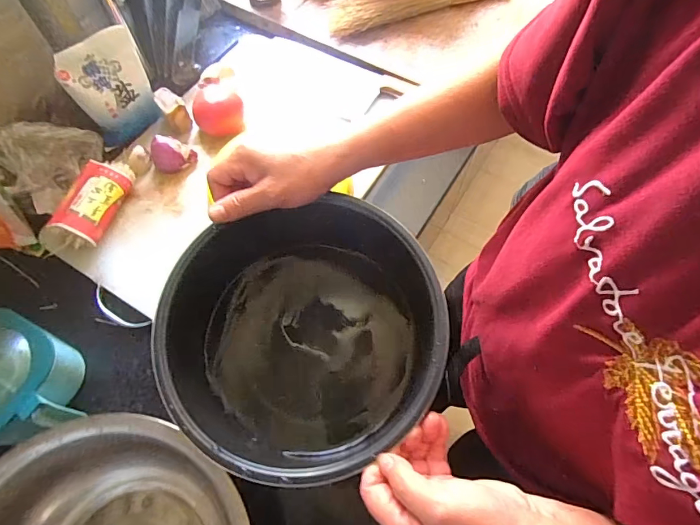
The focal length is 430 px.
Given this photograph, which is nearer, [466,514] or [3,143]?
[466,514]

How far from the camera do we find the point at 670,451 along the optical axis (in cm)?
18.9

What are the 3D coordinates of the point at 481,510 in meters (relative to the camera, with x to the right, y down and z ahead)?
(0.077, 0.146, 0.256)

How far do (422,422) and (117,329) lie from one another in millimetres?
414

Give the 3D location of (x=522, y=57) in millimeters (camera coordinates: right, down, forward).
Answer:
(116, -138, 292)

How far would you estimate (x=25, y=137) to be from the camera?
1.813ft

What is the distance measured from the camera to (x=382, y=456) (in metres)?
0.304

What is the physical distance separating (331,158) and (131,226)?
1.228ft

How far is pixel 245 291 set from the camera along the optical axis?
455mm

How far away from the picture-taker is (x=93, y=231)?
0.565m

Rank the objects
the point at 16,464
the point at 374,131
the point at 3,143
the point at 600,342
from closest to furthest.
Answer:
the point at 600,342 → the point at 374,131 → the point at 16,464 → the point at 3,143

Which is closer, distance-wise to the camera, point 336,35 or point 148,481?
point 148,481

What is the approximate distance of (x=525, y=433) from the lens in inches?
13.51

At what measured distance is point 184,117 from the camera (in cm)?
65.7

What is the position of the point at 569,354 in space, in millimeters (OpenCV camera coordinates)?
(119, 50, 236)

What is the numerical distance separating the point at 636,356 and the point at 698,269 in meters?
0.053

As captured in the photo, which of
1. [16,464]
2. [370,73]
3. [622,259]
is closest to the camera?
[622,259]

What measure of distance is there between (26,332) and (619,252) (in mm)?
566

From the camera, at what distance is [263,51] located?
0.723 meters

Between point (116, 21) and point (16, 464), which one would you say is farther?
point (116, 21)

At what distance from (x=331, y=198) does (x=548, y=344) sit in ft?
0.690

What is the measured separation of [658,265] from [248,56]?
2.243 ft

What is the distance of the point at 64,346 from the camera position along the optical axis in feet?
1.652
